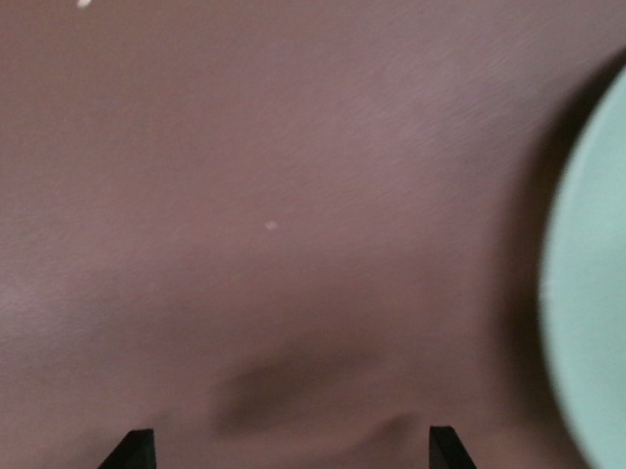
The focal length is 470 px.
three-part fingertip move to the pale green plate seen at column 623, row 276 (cm) ... right 11, up 6, back 0
